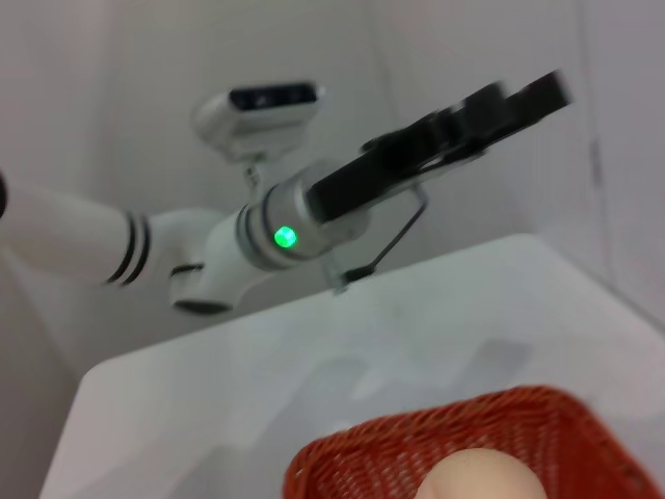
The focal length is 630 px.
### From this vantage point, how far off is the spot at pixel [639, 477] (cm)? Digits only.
49.9

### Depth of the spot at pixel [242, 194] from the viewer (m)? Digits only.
1.257

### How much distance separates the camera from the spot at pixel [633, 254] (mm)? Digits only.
788

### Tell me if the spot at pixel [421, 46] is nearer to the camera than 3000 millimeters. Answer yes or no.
yes

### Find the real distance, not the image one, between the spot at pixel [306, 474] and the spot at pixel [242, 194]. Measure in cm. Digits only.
76.3

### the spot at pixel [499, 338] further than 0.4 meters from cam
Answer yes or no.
yes

